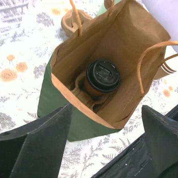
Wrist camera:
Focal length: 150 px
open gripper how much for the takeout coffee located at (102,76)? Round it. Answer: approximately 9 cm
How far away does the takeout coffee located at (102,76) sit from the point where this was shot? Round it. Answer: approximately 34 cm
